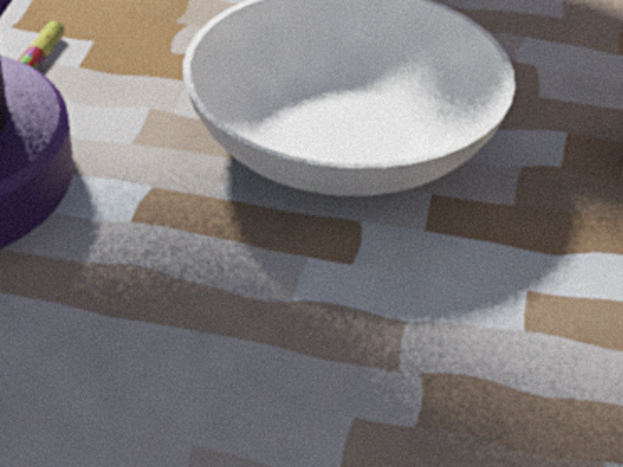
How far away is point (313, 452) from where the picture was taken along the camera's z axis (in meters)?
0.46

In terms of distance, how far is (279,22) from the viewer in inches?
24.67

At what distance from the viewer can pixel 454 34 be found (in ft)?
2.02

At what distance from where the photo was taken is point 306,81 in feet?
2.06

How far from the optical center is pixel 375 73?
0.63m

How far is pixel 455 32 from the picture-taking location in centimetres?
61.4
